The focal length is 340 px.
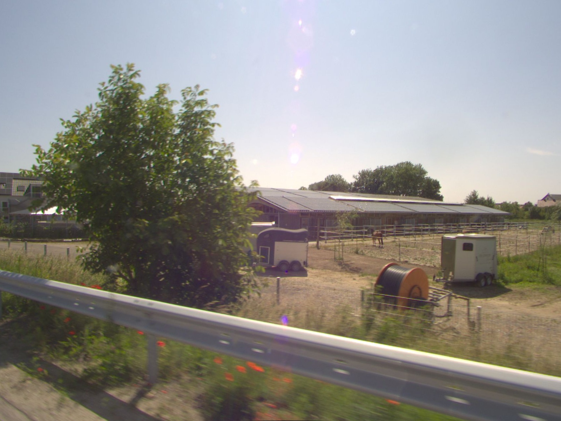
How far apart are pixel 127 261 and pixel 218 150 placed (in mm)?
3255

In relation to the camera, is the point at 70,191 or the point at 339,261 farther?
the point at 339,261

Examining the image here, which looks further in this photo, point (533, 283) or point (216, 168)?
point (533, 283)

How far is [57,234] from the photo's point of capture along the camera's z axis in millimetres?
40329

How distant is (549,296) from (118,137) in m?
20.2

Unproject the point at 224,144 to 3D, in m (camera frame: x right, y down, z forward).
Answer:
(-1.17, -1.35, 7.30)

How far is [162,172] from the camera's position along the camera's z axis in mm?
7423

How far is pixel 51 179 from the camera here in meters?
7.03

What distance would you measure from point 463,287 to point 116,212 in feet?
60.3

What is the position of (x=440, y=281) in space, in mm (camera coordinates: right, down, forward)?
(8416, 3577, 17950)

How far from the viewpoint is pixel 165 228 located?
6.27 meters

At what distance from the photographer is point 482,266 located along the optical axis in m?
18.8

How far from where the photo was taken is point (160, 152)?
7783 mm

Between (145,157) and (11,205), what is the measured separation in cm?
7896

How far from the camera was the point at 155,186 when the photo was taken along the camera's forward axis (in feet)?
22.9

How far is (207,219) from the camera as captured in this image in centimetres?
727

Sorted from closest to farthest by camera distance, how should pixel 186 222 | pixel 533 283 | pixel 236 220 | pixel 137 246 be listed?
pixel 137 246
pixel 186 222
pixel 236 220
pixel 533 283

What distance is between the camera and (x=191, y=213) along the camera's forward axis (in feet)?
24.1

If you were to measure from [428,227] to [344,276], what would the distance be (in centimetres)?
3753

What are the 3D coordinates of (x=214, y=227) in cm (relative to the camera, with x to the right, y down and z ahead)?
(-137, 34, 711)

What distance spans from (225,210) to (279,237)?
14997mm

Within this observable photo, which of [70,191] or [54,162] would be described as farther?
[70,191]

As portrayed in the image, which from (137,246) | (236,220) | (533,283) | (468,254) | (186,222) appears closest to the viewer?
(137,246)
